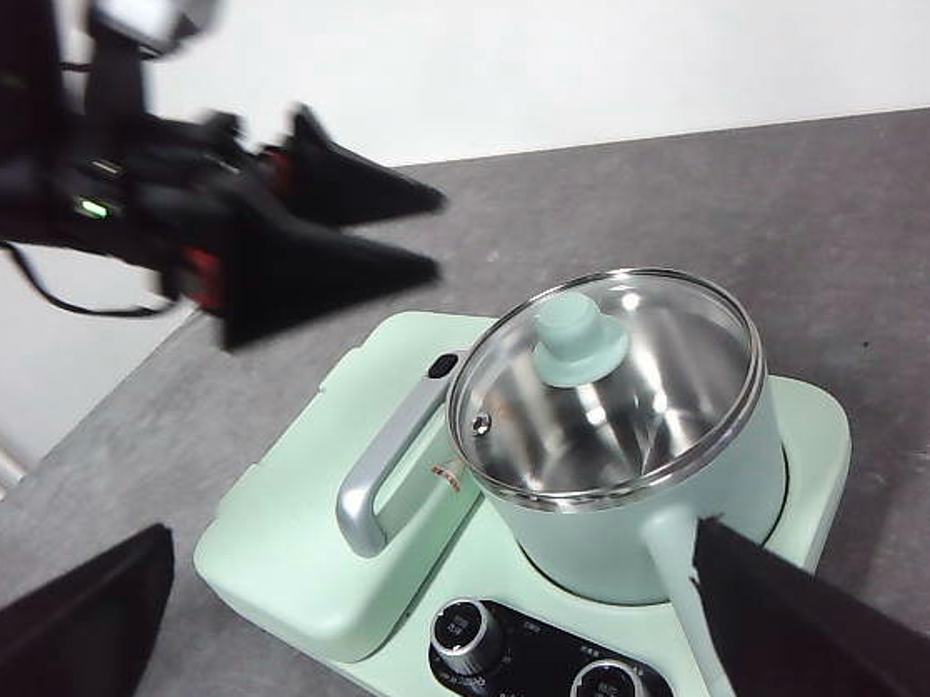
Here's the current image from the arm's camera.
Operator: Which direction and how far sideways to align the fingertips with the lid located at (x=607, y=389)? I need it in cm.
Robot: 8.3 right
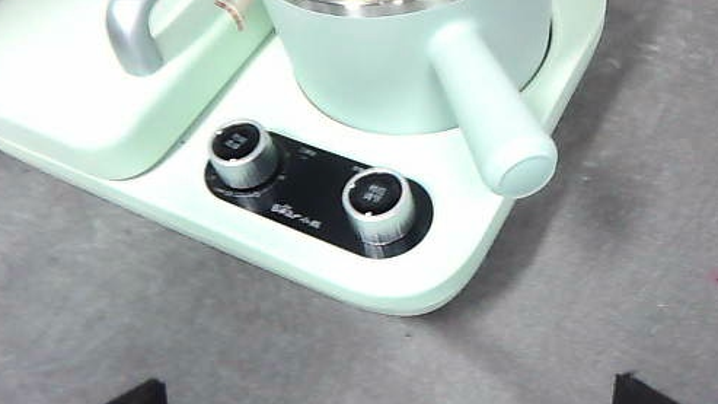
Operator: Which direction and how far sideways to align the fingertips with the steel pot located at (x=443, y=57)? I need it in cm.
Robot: 2.4 right
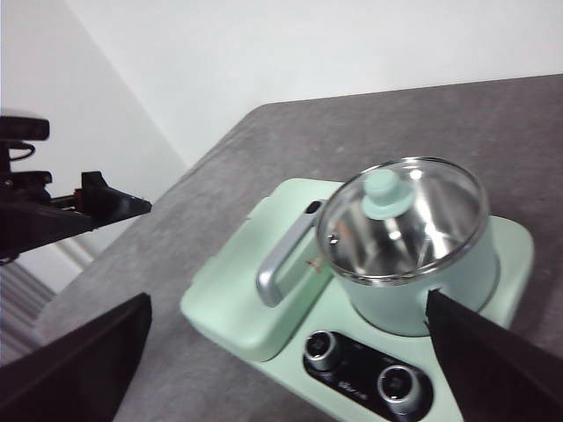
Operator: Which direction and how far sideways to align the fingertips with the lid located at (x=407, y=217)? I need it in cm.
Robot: 10.6 right
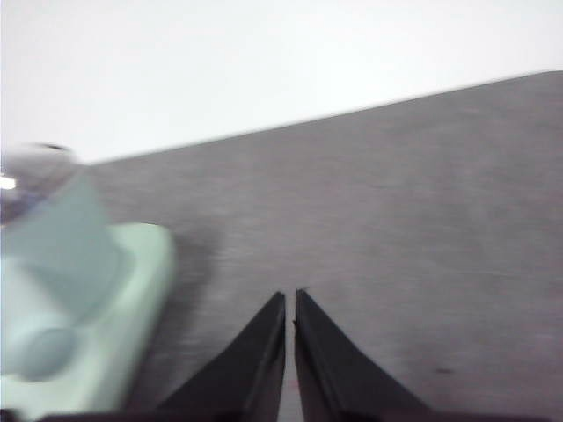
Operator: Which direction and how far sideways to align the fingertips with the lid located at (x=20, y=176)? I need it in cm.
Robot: 17.5 left
